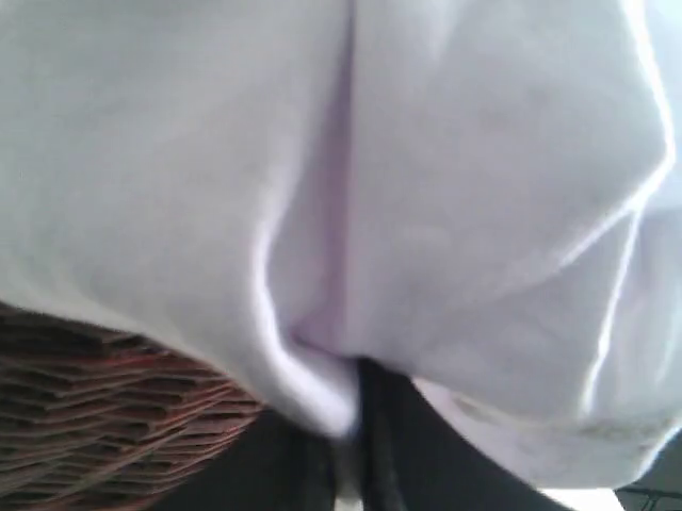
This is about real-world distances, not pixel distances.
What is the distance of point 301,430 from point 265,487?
15mm

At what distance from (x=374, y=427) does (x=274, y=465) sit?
17 millimetres

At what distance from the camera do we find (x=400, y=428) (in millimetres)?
78

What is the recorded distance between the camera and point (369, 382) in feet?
0.30

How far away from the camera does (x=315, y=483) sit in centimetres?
6.6

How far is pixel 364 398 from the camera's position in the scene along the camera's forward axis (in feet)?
0.29

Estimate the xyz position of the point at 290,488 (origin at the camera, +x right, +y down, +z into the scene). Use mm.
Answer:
(-6, 30, 63)

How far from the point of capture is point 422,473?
0.215ft

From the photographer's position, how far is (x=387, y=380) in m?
0.09

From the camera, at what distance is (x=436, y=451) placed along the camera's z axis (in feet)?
0.23

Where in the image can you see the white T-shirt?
[426, 212]

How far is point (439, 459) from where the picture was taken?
69 mm

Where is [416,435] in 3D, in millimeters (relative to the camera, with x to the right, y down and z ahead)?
(11, 29, 75)
